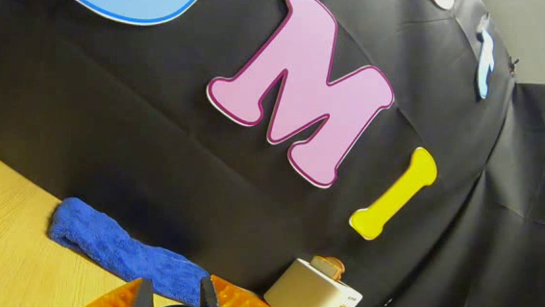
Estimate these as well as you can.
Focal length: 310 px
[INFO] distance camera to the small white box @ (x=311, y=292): 64.5cm
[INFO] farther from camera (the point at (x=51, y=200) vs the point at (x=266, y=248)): the point at (x=266, y=248)
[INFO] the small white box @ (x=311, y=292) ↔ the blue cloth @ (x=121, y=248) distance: 43.3cm
